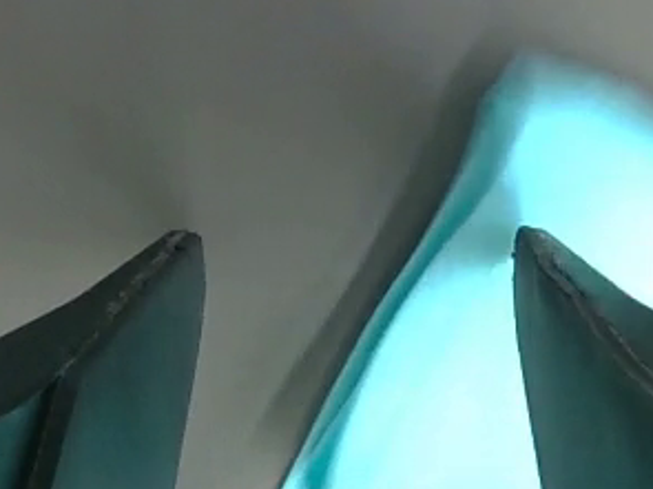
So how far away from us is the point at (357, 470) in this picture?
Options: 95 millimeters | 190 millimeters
190 millimeters
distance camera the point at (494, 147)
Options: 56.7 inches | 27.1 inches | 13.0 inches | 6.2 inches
6.2 inches
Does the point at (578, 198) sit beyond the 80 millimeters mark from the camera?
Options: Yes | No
Yes
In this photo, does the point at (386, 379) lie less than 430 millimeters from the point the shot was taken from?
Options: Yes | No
Yes
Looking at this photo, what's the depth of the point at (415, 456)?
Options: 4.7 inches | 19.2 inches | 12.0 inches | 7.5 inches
7.5 inches
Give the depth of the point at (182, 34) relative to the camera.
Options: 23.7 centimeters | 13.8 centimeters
13.8 centimeters
